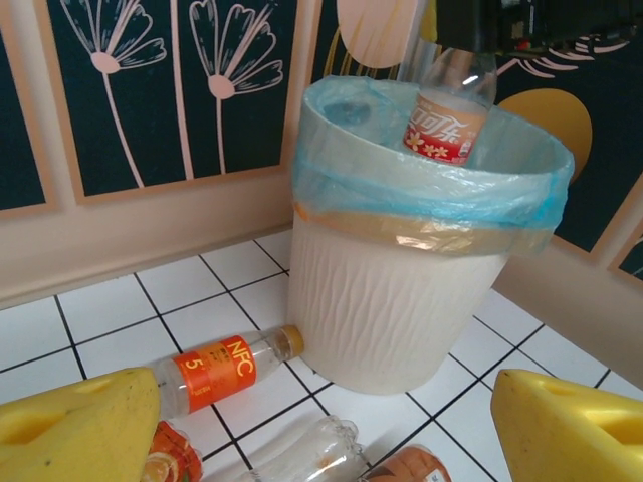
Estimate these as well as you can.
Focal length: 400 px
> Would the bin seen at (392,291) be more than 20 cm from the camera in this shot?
yes
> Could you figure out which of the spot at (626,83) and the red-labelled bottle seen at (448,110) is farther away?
I'd go with the spot at (626,83).
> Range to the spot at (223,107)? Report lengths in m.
That's 0.573 m.
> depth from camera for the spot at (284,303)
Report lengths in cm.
57.2 cm, roughly.
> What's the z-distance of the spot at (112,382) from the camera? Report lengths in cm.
Roughly 8.2 cm from the viewpoint.
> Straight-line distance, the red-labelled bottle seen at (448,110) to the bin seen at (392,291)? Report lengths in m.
Somewhere around 0.160 m.
